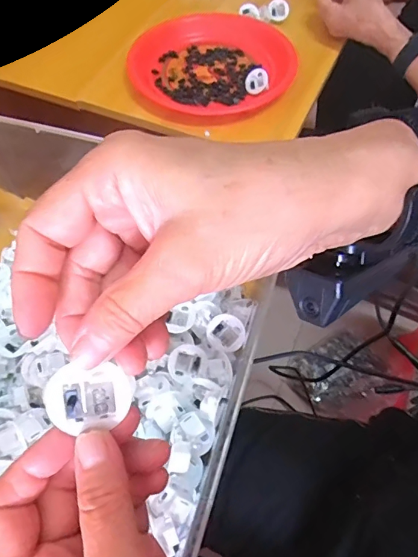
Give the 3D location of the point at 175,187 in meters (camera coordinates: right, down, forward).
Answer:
(-0.011, -0.031, 0.152)

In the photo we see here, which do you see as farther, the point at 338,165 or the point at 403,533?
the point at 403,533

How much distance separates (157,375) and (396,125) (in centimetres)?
26.8

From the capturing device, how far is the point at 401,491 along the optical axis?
0.32 meters

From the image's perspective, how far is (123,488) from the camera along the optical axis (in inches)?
6.83

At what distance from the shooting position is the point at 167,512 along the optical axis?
306 mm

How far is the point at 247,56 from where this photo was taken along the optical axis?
2.168ft

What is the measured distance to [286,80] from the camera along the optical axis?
62.2cm

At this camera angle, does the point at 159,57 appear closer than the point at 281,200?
No

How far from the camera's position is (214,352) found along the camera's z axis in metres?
0.39

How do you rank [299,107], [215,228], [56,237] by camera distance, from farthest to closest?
[299,107] > [56,237] > [215,228]

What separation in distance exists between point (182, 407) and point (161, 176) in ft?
0.81

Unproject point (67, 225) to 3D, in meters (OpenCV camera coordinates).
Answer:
(-0.054, -0.020, 0.169)

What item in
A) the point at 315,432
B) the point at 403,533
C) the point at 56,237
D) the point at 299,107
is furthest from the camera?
the point at 299,107

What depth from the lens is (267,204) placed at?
14.8 centimetres

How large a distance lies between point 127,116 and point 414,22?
537 millimetres

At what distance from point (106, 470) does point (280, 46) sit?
644 millimetres

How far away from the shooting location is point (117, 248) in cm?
18.7

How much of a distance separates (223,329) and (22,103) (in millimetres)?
468

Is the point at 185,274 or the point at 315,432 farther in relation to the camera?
the point at 315,432

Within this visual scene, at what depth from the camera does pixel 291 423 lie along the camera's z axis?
0.46 meters

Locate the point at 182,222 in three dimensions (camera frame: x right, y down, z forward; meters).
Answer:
(-0.009, -0.019, 0.151)

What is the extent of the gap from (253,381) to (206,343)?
22.57 inches
